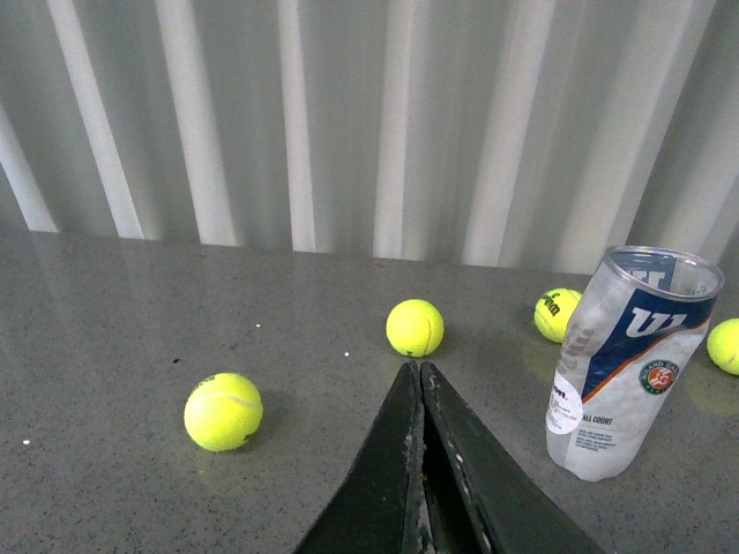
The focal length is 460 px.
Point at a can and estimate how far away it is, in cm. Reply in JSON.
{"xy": [637, 326], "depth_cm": 32.3}
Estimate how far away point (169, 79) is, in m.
0.639
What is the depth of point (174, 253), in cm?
74.5
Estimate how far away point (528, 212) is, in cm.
71.1
